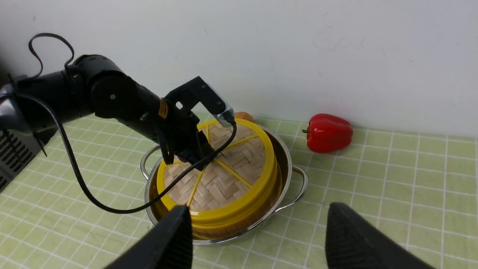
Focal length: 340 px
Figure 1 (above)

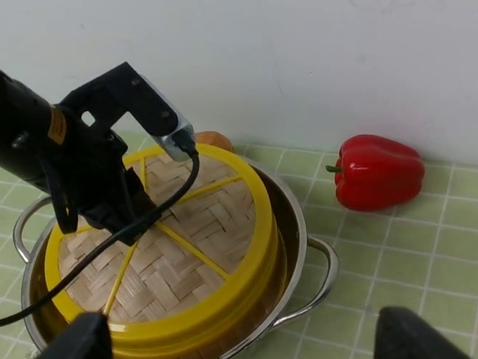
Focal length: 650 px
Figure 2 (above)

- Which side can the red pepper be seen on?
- right
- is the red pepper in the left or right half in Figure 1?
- right
